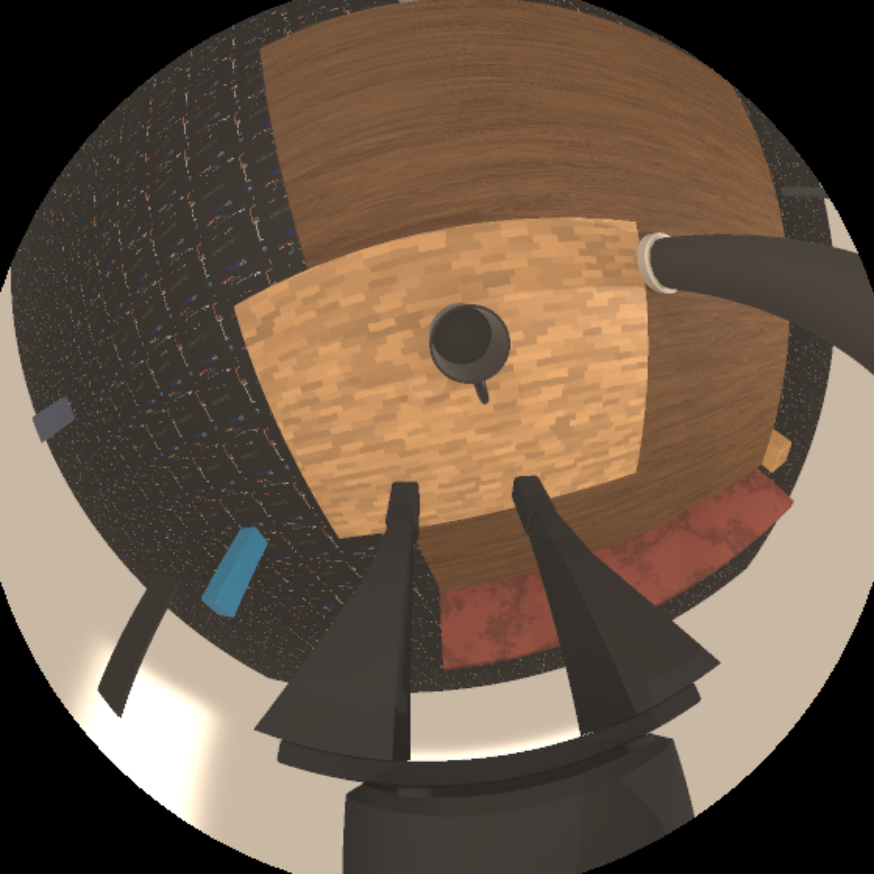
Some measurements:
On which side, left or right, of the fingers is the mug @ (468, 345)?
Right.

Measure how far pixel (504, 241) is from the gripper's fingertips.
About 12in.

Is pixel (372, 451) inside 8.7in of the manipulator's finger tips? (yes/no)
No.

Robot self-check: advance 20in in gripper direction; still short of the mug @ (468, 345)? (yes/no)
No.

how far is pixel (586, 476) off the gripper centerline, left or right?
Right by 10in.

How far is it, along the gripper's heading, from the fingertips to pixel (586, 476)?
About 10in.

